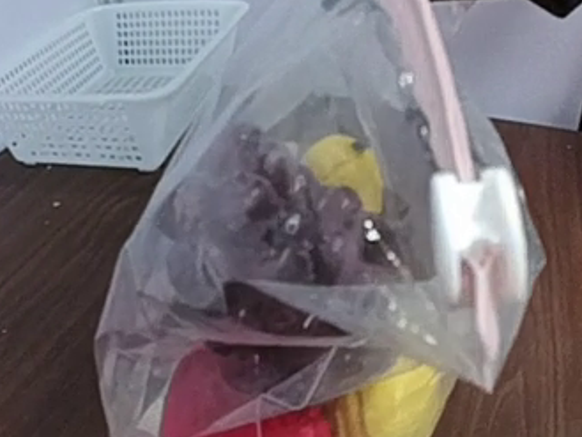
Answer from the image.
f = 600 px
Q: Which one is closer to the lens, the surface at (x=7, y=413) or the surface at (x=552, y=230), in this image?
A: surface at (x=7, y=413)
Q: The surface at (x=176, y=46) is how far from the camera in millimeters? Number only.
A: 838
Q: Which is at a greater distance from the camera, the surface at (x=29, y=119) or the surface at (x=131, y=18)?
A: surface at (x=131, y=18)
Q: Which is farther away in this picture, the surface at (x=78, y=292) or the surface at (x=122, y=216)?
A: surface at (x=122, y=216)
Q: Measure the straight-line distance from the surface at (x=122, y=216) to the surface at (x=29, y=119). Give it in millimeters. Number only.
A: 155
